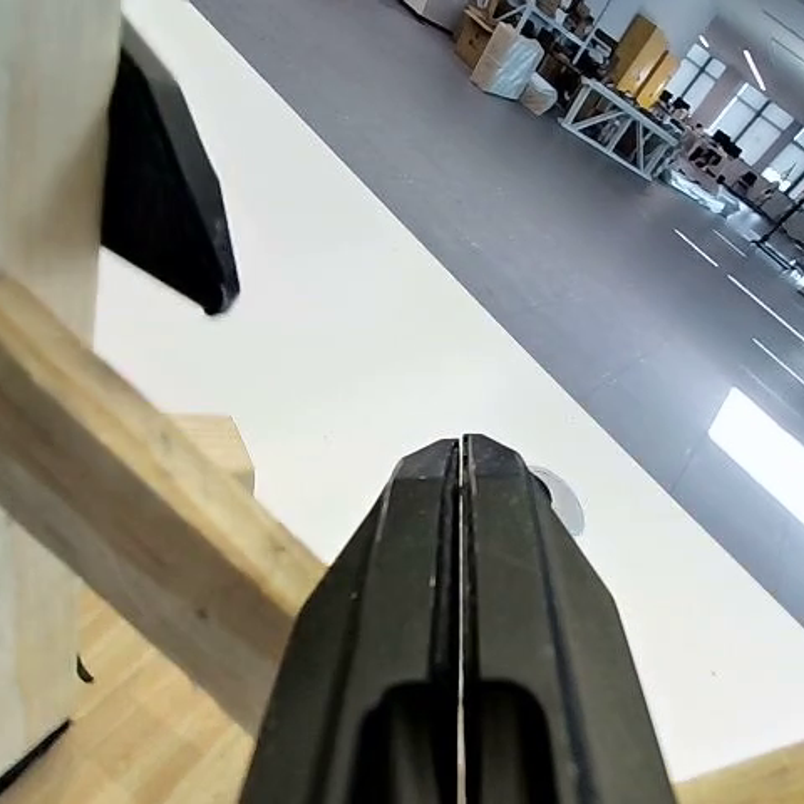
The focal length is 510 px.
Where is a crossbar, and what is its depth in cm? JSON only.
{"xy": [94, 453], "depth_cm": 7.7}
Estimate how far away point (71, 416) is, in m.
0.074
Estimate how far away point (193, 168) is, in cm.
8.5
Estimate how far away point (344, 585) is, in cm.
6.5
